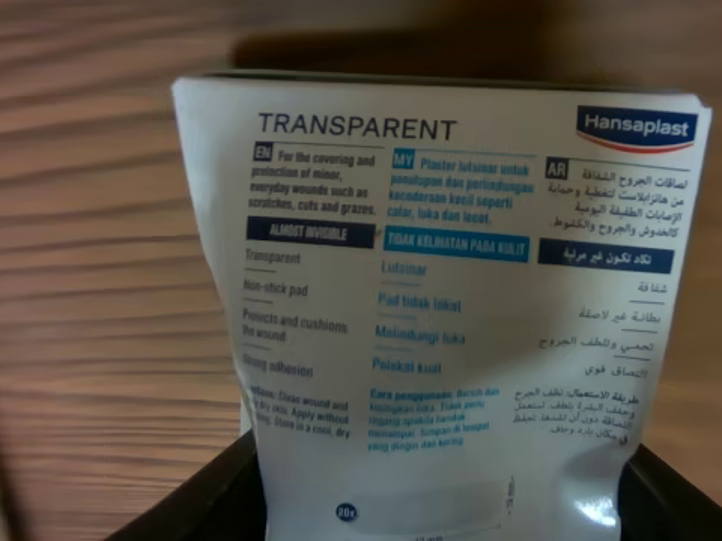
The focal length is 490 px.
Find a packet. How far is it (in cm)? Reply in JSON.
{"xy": [445, 218], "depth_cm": 6.7}
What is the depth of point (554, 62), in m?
0.089
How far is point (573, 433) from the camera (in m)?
0.073
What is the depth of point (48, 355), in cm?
13.6
